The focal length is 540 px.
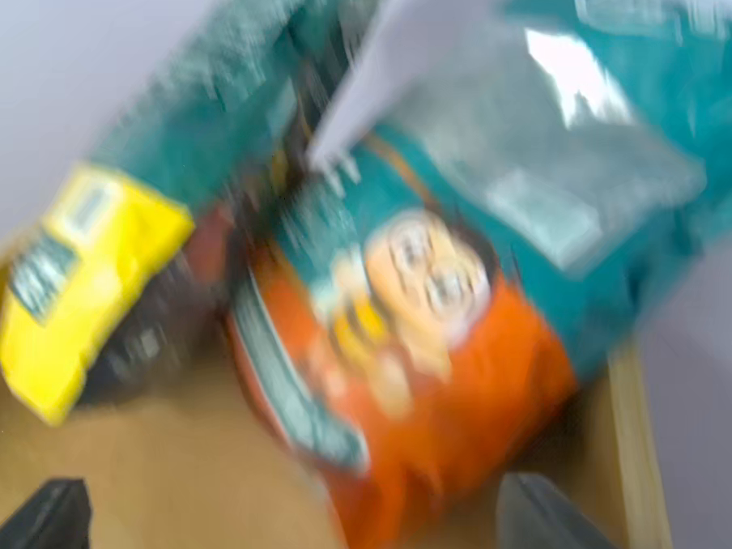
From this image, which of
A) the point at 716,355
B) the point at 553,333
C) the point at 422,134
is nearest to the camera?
the point at 553,333

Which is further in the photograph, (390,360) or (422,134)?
(422,134)

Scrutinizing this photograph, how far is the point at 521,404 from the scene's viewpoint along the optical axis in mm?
235

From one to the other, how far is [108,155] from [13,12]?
327mm

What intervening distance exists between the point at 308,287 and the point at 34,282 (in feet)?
0.387

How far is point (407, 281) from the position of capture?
235 mm

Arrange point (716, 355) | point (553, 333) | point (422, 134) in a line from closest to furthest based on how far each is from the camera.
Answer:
point (553, 333) → point (422, 134) → point (716, 355)

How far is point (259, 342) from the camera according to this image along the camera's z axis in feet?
0.837

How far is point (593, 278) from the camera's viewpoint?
9.03 inches

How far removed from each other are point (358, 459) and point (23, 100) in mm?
430

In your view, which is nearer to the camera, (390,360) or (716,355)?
(390,360)

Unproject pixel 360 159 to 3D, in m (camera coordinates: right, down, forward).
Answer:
(-0.004, -0.054, 0.269)

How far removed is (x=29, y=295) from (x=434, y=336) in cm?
16.5

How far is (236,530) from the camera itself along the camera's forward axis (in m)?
0.263

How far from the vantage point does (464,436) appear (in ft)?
0.765

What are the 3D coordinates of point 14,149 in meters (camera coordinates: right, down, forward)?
(-0.330, -0.108, 0.451)

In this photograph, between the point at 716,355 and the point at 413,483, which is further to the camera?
the point at 716,355

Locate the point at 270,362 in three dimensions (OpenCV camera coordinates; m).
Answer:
(-0.045, 0.036, 0.250)

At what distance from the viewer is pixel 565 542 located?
0.270 ft

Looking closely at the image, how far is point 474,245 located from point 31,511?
0.184 m

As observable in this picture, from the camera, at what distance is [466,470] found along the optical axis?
24.1 centimetres

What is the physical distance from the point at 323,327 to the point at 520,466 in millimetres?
122

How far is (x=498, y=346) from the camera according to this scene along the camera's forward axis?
227mm
